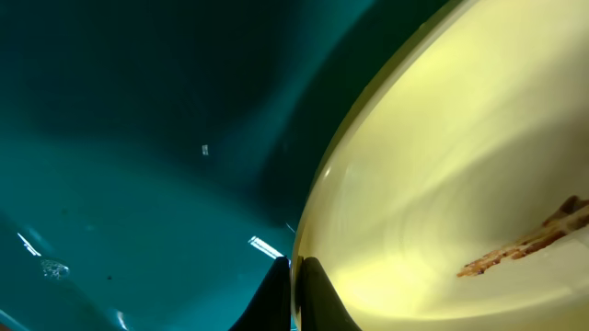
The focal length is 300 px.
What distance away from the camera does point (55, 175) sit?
85mm

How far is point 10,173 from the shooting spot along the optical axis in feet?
0.272

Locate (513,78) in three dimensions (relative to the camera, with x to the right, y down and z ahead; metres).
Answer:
(0.062, -0.025, 0.085)

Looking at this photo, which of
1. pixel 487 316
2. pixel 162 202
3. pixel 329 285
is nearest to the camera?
pixel 329 285

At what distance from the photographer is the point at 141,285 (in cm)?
11.9

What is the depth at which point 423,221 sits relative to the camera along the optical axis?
0.356ft

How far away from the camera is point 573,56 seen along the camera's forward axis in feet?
0.270

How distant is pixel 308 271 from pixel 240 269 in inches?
1.89

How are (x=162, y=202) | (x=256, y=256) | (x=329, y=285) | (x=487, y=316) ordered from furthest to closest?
(x=487, y=316) > (x=256, y=256) > (x=162, y=202) > (x=329, y=285)

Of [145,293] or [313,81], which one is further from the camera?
[145,293]

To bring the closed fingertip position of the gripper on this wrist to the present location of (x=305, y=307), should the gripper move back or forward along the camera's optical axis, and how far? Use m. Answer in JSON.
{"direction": "back", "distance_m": 0.027}

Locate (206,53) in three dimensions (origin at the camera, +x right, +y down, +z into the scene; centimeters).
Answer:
(-2.1, -2.7, 7.1)

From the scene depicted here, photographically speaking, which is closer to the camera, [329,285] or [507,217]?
[329,285]

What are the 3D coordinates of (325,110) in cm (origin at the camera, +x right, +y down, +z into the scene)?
(0.8, -1.6, 8.4)

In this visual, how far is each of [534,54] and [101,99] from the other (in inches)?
4.56

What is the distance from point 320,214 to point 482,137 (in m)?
0.057

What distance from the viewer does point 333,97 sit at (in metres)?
0.083

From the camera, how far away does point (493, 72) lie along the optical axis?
0.083 metres

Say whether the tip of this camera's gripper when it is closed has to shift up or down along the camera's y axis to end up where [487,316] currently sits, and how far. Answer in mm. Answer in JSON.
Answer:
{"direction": "down", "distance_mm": 39}

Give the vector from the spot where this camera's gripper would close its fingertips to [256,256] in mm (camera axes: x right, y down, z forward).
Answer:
(-14, 1, 20)

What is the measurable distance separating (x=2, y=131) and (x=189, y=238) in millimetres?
59

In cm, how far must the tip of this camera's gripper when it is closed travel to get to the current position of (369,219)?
3.1

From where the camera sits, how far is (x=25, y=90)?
0.233 ft

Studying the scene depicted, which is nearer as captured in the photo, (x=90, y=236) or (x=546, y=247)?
(x=90, y=236)

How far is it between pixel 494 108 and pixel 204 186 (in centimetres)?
9.1

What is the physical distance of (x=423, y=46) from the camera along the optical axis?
0.076 m
